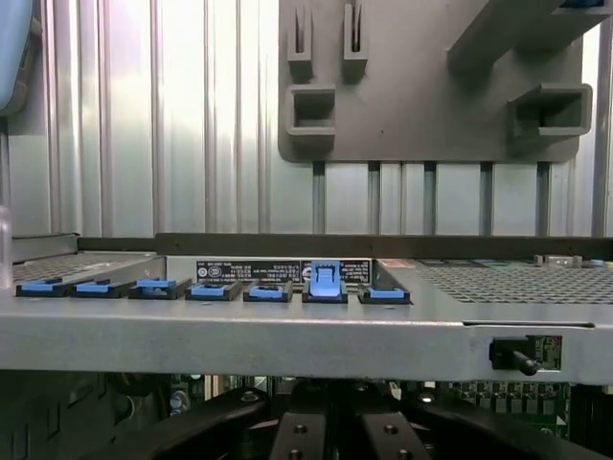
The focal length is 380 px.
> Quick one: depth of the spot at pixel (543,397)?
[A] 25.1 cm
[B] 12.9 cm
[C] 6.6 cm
A
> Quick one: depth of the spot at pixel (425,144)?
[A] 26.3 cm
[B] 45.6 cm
A
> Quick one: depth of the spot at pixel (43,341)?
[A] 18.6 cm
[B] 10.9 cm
B
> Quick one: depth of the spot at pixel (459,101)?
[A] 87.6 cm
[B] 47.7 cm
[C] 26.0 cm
C
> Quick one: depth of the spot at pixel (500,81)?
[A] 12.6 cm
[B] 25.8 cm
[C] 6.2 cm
B
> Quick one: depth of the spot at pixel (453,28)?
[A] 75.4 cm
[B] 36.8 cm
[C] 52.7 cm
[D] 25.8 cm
D
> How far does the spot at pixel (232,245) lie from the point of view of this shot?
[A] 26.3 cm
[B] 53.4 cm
A
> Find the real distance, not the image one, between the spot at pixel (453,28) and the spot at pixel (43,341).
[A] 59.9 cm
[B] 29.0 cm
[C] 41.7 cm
B
